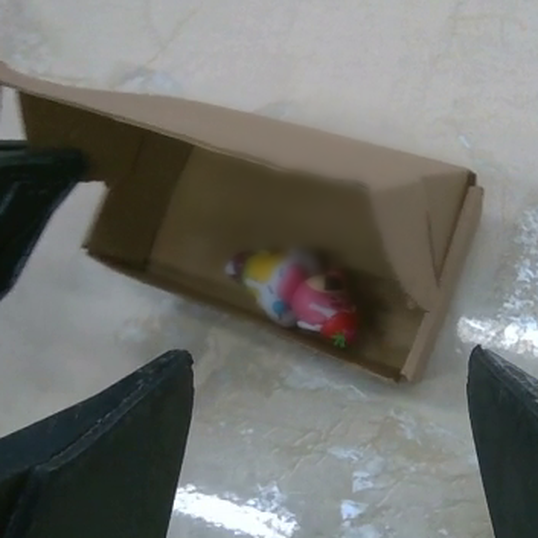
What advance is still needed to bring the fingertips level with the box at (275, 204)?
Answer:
17.3 centimeters
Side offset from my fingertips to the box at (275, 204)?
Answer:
Left by 3.1 centimeters
